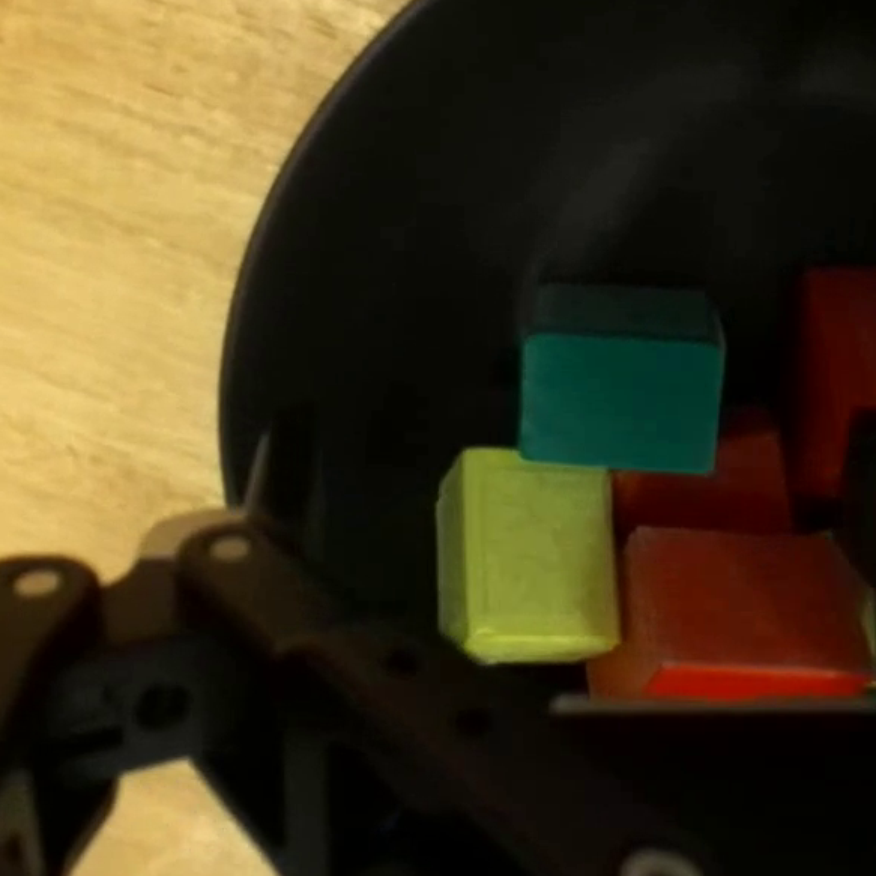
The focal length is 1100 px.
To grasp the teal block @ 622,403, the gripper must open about 3 cm.
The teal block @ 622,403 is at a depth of 19 cm.
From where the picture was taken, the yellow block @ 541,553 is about 19 cm away.
